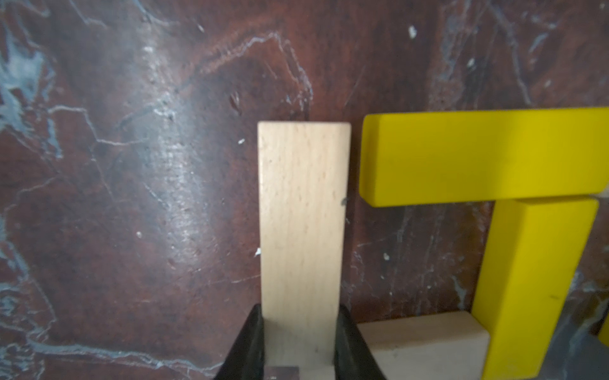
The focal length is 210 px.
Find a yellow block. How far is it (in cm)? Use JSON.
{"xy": [436, 157], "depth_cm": 7.3}
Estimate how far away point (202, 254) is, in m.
0.093
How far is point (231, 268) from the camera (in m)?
0.095
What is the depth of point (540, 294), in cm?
9.5
